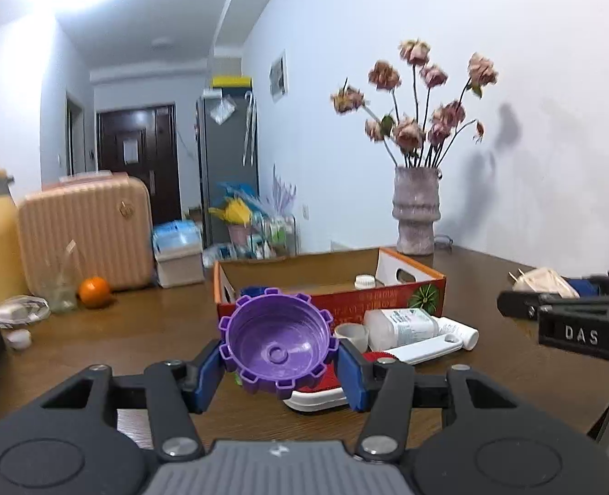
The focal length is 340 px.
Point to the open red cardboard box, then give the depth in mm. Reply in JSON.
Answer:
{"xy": [374, 299], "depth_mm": 442}

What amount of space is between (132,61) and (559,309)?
4.945 meters

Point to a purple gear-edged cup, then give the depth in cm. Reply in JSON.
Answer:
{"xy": [278, 342], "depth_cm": 14.4}

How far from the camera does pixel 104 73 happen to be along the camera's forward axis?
362.3cm

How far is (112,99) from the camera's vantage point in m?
3.965

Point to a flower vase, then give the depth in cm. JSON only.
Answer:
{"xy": [416, 214], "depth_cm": 85.5}

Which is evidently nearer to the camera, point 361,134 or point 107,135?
point 361,134

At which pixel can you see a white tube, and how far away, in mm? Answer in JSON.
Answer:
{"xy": [460, 332], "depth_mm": 394}

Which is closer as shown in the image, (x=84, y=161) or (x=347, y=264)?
(x=347, y=264)

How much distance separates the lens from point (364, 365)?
4.34 inches

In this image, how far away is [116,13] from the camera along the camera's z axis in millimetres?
2299

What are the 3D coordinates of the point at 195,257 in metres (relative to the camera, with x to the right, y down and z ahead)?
(-0.226, 0.019, 0.686)

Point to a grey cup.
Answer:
(351,333)

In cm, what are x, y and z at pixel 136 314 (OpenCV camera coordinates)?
(-28.9, 11.4, 53.0)

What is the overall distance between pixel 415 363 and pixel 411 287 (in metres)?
0.128

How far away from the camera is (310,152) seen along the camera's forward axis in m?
2.043

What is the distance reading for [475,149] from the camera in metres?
0.885

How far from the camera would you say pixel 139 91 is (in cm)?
409.0

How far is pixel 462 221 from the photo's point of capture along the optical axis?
0.981m

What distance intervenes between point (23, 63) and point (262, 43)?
7.116 ft

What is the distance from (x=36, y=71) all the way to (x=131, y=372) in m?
2.999

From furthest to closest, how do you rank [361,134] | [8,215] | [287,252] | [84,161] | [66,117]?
[84,161] > [66,117] > [287,252] > [361,134] > [8,215]
